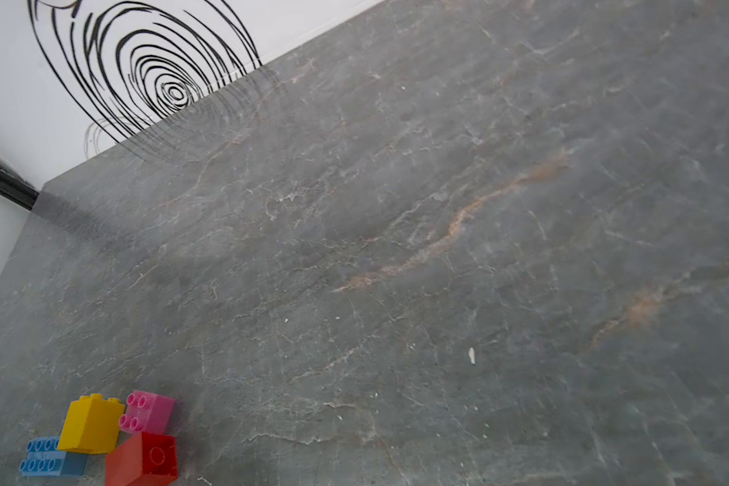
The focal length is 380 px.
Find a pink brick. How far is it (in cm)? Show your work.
Pixel: (147, 416)
Edges: (126, 409), (168, 420)
Span in pixels = √((168 - 126)² + (420 - 409)²) = 43 px
True span ≈ 3.6 cm
Depth = focal length · true span / span in pixels = 380 · 3.6 / 43 = 31.8 cm
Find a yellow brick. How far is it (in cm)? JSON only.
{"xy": [91, 425], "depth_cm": 32.0}
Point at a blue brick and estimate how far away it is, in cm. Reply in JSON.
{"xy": [46, 460], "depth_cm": 33.5}
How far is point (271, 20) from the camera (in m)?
0.448
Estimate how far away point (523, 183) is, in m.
0.246
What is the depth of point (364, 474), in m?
0.221
